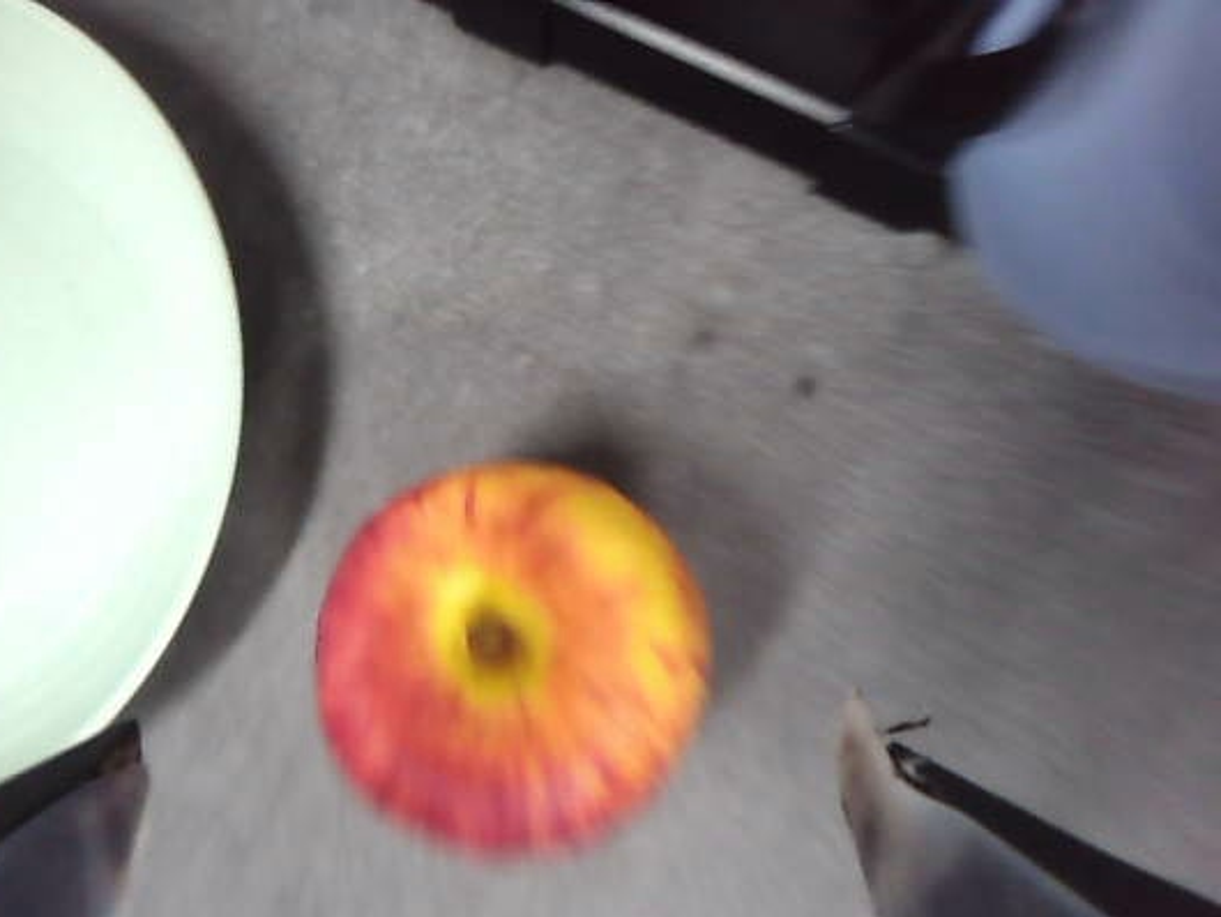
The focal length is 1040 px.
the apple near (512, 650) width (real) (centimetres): 6.8
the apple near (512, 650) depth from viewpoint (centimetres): 17.5
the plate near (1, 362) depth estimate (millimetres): 246
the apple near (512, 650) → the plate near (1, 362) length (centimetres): 15.2
